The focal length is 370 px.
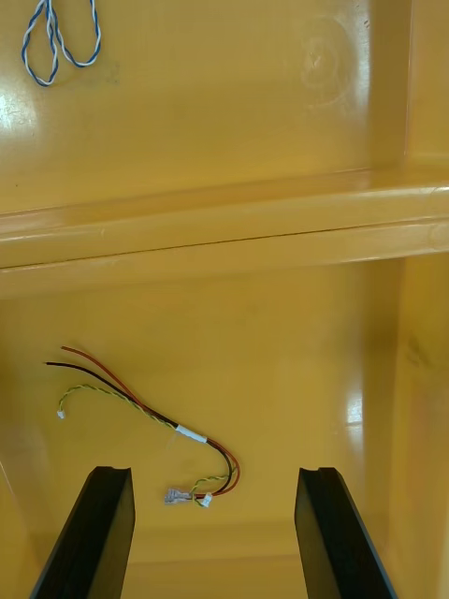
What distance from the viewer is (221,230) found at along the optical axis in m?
0.160

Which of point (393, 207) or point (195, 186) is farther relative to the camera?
point (195, 186)

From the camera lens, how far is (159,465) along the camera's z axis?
28.6 centimetres

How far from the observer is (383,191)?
0.507 feet

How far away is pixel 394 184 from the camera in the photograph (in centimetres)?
16.1

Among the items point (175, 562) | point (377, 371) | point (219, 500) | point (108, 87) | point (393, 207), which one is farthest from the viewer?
point (175, 562)

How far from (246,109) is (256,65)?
0.83 inches

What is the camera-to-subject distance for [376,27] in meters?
0.186

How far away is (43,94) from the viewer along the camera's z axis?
19.9 centimetres

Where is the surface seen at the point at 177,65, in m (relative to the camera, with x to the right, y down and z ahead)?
(-0.021, -0.123, 0.193)

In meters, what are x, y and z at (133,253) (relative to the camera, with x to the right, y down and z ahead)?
(-0.037, -0.020, 0.164)

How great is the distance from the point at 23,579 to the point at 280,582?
0.217 metres

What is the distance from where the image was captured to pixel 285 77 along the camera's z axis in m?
0.194

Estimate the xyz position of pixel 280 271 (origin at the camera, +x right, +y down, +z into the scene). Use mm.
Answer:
(40, -17, 231)

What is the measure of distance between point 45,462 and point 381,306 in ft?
0.902

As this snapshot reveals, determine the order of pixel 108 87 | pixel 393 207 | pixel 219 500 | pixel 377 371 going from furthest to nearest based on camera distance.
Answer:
pixel 219 500, pixel 377 371, pixel 108 87, pixel 393 207

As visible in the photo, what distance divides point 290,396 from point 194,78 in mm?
209

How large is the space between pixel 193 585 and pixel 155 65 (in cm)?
39.3

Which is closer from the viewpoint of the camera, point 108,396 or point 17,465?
point 108,396

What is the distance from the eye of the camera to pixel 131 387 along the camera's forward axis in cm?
26.1

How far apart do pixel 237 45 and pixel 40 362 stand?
23.0 cm

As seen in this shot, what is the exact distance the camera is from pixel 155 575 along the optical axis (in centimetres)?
32.5

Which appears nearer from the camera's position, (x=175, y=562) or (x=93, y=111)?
(x=93, y=111)
